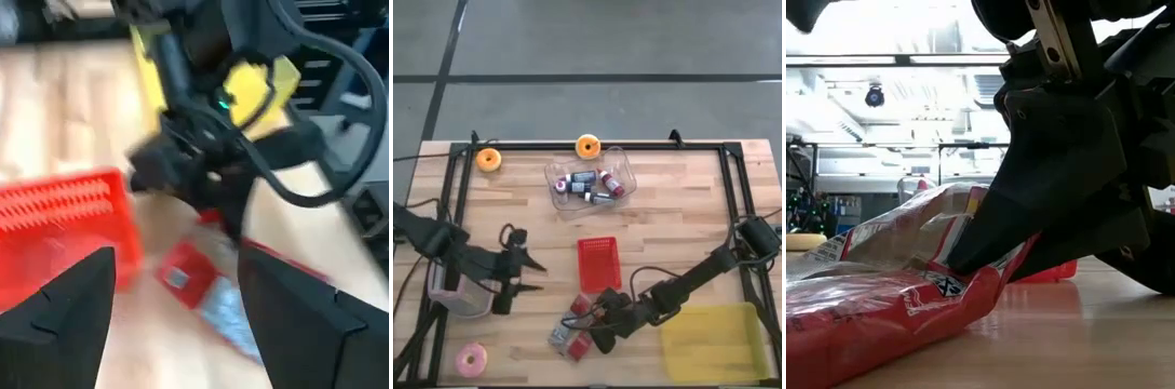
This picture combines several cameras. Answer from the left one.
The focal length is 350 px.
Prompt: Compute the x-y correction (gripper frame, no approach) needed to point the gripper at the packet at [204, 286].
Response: 4.0 centimeters to the right, 12.6 centimeters down

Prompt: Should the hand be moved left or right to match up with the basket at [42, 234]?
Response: left

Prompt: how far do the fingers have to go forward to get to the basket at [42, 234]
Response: 23.4 centimeters

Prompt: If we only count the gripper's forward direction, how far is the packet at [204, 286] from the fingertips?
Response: 17.0 centimeters

